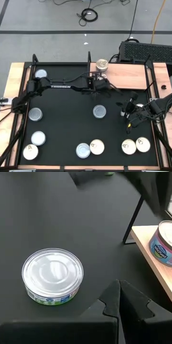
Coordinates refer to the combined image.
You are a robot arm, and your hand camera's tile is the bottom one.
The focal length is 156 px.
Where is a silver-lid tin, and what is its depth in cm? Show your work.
Location: (53, 276)
Edge pixels: (24, 282), (83, 270)
Size in the image = sqrt((83 - 24)**2 + (282 - 270)**2) = 60 px
Actual size ~ 8.1 cm
Depth = focal length * actual size / size in the image = 156 * 8.1 / 60 = 21.1 cm
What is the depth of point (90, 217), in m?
0.383
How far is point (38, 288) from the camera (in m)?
0.203
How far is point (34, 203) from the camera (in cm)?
35.5
